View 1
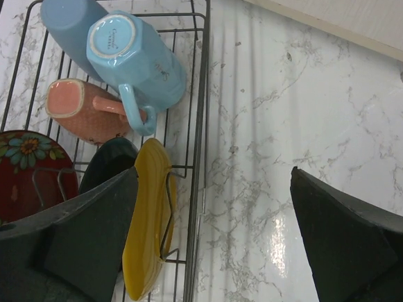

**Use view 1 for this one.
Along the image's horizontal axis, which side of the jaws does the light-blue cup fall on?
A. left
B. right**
A. left

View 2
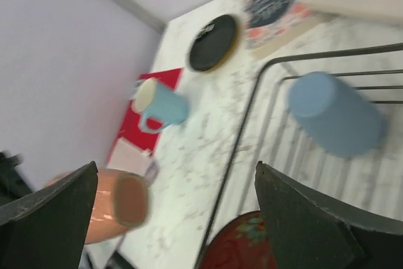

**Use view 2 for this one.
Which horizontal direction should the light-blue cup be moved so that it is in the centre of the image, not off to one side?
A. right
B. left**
B. left

